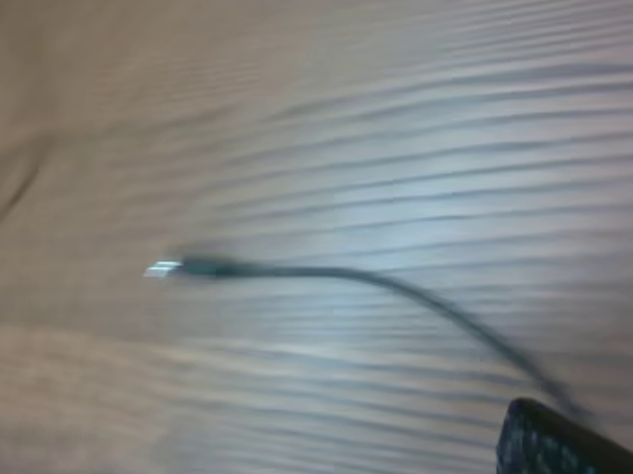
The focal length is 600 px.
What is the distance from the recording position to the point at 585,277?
0.883ft

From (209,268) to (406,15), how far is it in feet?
0.519

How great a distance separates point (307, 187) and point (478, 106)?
0.086 meters

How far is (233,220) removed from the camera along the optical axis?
0.309 metres

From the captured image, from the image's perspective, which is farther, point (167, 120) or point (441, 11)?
point (167, 120)

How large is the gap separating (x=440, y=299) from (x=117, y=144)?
19.1 centimetres

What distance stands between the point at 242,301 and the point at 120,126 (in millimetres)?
123

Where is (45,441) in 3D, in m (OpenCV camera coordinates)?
(-0.157, 0.120, 0.331)

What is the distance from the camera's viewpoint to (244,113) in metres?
0.310

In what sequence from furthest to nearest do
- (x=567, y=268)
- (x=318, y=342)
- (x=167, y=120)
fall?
(x=167, y=120) → (x=318, y=342) → (x=567, y=268)

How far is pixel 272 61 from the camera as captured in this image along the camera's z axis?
308mm

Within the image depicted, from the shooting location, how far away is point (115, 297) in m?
0.324

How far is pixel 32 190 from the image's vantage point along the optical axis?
1.123 ft

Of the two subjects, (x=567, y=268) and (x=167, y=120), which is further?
(x=167, y=120)

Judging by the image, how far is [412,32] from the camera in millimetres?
291

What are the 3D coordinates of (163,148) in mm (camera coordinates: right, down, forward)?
(-85, -49, 321)

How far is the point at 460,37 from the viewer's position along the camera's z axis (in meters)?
0.285

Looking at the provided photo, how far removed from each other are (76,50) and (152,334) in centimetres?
17.6

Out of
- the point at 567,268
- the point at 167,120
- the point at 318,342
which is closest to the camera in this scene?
the point at 567,268

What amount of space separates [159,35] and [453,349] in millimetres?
224

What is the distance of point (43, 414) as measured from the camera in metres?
0.332

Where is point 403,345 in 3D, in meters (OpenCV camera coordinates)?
(0.038, 0.049, 0.286)

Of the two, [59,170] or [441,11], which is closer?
[441,11]
